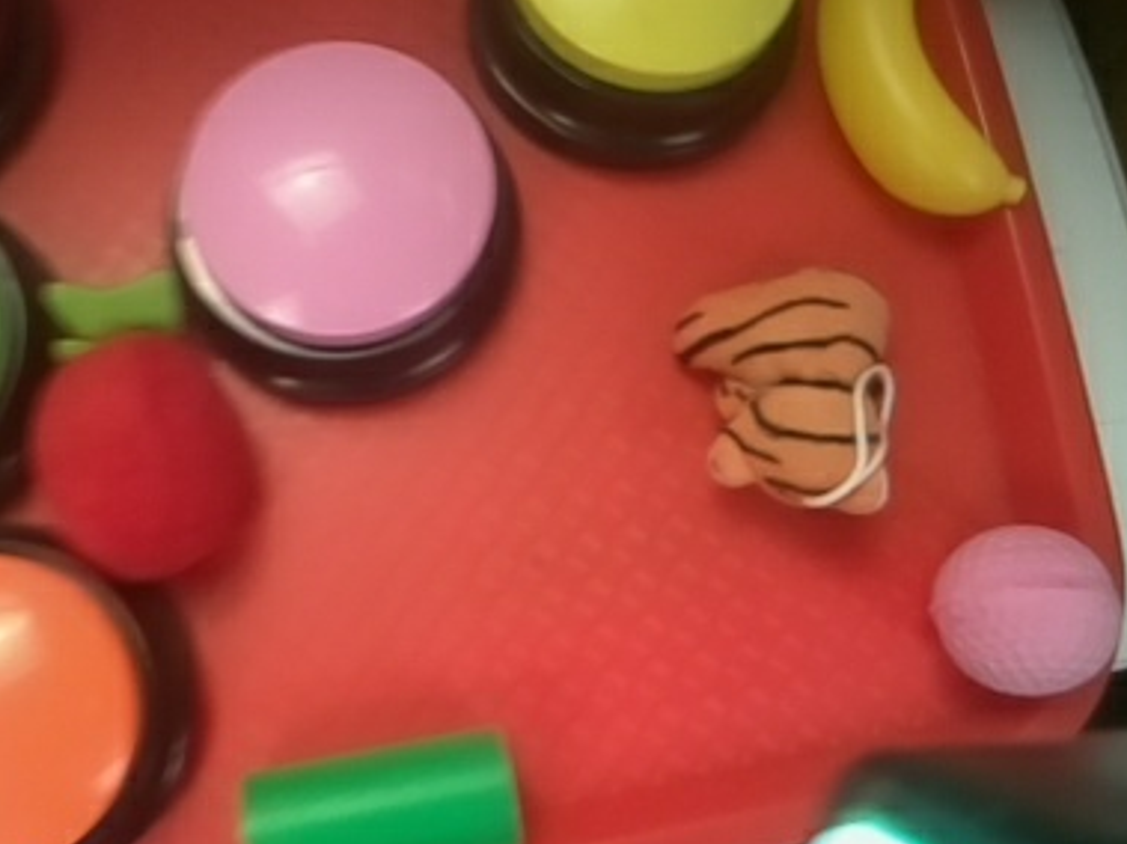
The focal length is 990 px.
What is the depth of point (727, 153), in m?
0.273
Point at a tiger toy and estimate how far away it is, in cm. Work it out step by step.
Location: (798, 387)
Endpoints: (783, 277), (783, 503)
Span in pixels = 503 - 277 = 226 px
Actual span ≈ 5.7 cm
Depth = focal length · actual span / span in pixels = 990 · 5.7 / 226 = 25.0 cm
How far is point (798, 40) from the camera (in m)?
0.271
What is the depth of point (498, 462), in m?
0.265
